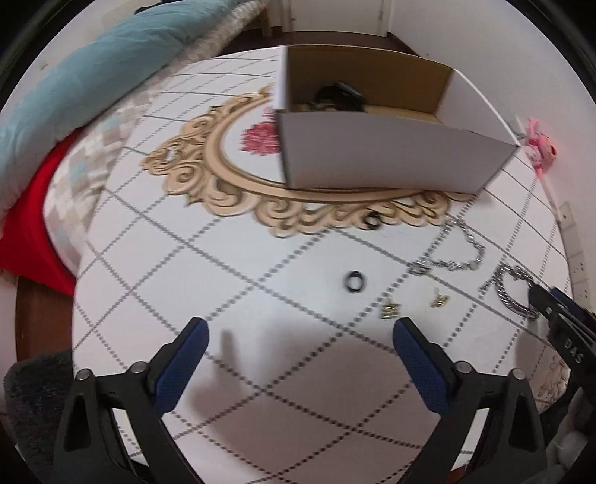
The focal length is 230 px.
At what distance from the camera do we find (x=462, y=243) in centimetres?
14.6

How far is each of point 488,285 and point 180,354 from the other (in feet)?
0.68

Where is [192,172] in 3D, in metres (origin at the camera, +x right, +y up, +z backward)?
(-0.095, 0.071, -0.178)

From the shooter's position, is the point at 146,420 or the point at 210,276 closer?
the point at 146,420

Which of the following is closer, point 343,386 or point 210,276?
point 343,386

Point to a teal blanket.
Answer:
(75, 97)

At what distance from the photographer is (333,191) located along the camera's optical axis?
0.538ft

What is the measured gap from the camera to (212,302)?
14.0 cm

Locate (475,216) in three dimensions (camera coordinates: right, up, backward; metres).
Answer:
(0.153, 0.032, -0.154)

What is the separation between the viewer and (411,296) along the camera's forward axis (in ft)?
0.45

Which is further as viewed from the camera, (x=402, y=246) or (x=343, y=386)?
(x=402, y=246)

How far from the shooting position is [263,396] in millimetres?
119

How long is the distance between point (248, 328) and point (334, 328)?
0.05m

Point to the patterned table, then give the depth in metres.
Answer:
[223,260], 0.149 metres

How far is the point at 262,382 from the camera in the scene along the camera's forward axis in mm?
122

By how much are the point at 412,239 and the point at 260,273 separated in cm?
10.8

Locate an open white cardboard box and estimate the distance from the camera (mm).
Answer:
[391,156], 129 mm

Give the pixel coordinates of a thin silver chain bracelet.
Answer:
[451,256]

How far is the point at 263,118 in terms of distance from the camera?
19.7cm

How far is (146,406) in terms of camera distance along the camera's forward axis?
4.5 cm

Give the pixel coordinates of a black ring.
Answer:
(355, 280)

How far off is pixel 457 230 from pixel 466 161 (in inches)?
2.19
